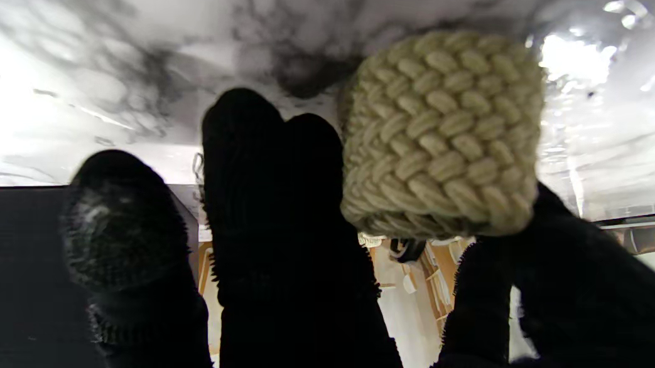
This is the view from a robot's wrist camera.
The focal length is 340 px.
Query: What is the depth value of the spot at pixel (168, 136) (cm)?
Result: 11 cm
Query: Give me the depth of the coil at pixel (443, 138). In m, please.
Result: 0.06 m
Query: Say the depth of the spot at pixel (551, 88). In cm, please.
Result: 9 cm
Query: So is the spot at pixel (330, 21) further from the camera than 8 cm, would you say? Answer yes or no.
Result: no
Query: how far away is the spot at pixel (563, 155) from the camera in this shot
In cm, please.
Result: 16 cm
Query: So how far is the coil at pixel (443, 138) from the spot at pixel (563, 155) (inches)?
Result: 5 in
